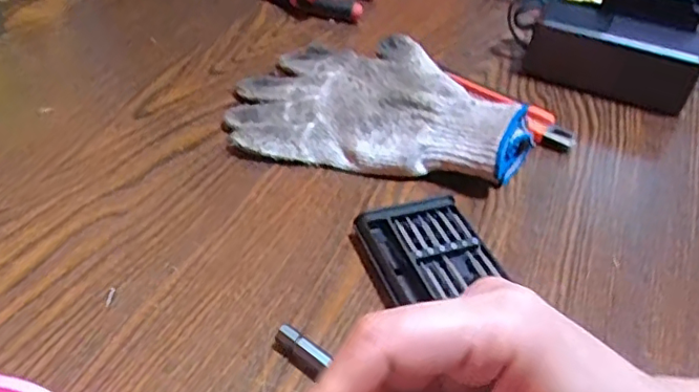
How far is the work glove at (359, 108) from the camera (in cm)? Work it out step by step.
Edges: (225, 114), (532, 138)
Actual size ≈ 22.7 cm
Size in the image = sqrt((532 - 225)^2 + (138 - 114)^2) = 308 px
Focal length ≈ 610 px
Depth = focal length * actual size / size in the image = 610 * 22.7 / 308 = 45.0 cm
